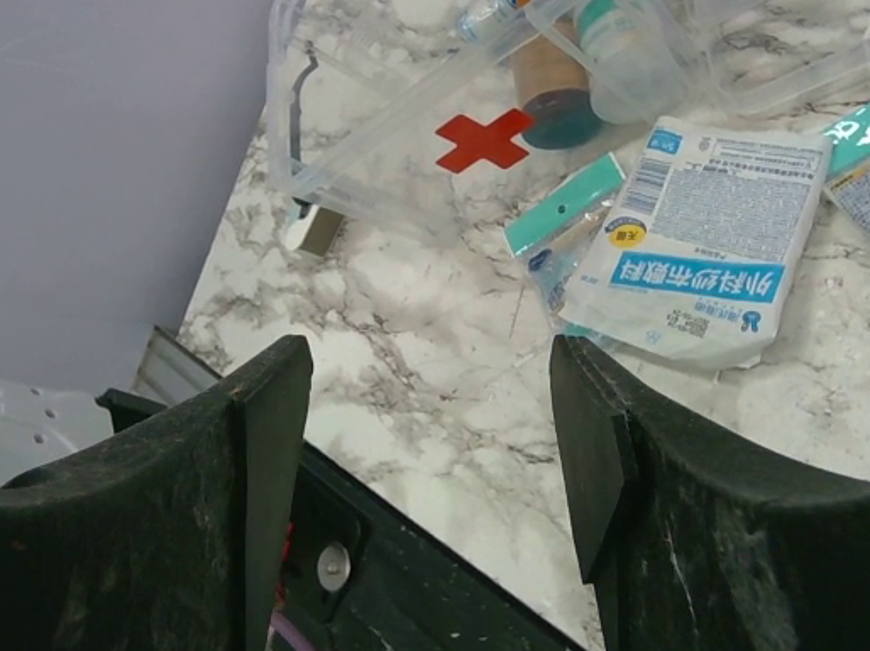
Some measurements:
From the camera's view, does the white-and-blue packet at 703,239 add to the count of things on the gripper's right side?
[A] yes
[B] no
[A] yes
In top-left-origin pixel coordinates, would checking whether the y of the white-and-blue packet at 703,239 is below the y of the red cross at 483,139 numerically return true?
[A] yes
[B] no
[B] no
A robot computes the horizontal offset from the red cross at 483,139 to the white-and-blue packet at 703,239 in image pixels, with x increasing rightward. Is that offset positive or negative?
[A] positive
[B] negative
[A] positive
If you spun the picture half a turn, which of the white-and-blue packet at 703,239 or the red cross at 483,139 would sit lower in the frame?
[A] the white-and-blue packet
[B] the red cross
[B] the red cross
